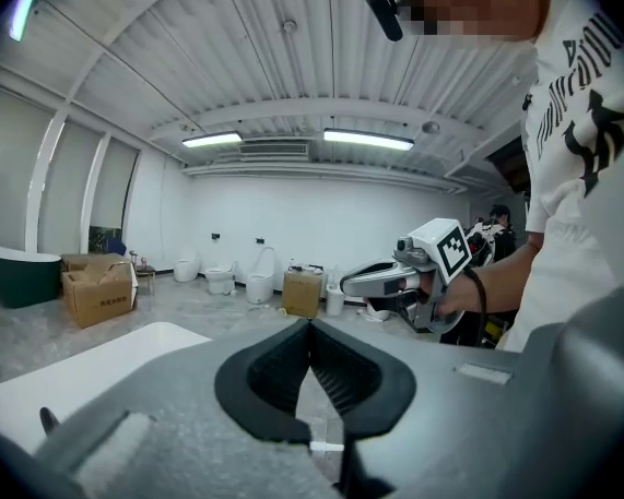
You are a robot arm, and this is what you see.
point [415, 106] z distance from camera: 1.4 meters.
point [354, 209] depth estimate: 3.2 meters.
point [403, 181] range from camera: 2.9 meters.
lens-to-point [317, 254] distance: 3.3 meters.
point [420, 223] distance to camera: 3.1 meters.
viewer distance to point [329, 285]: 2.8 meters.
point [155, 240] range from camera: 2.8 meters.
